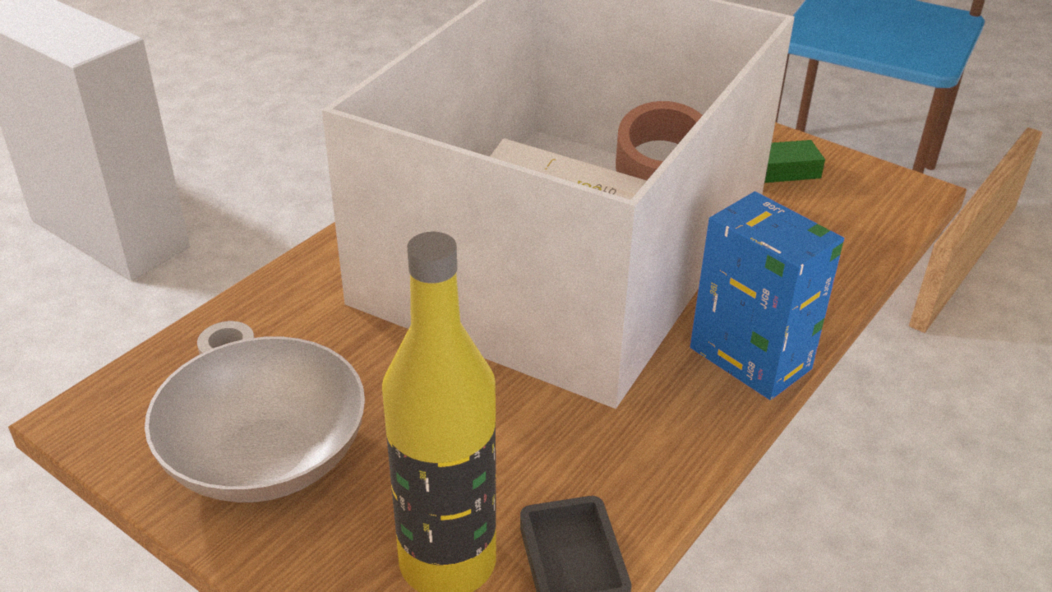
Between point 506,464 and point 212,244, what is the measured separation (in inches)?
77.64

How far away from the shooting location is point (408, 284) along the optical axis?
3.325 ft

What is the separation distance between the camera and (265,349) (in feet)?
3.14

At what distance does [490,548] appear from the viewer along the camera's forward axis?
0.81 metres

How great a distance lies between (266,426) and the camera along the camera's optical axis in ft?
3.08

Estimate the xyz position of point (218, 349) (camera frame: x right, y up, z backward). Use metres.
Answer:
(-0.270, -0.047, -0.942)

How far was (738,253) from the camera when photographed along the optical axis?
930 mm

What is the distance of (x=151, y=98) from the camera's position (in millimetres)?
2421

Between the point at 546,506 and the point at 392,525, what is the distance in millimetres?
125

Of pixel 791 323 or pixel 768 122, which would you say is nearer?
pixel 791 323

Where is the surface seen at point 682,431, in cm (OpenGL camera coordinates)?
(13.8, -11.9, -94.8)

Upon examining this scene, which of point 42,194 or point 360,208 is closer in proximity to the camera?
point 360,208

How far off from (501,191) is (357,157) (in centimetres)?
14.8

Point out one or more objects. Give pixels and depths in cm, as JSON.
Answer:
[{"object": "bowl", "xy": [256, 418], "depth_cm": 94.6}]

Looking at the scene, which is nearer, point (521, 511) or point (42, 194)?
point (521, 511)

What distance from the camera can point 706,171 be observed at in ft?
3.24

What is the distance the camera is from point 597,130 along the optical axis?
1.30 metres

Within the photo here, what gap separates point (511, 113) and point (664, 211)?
40.9 centimetres
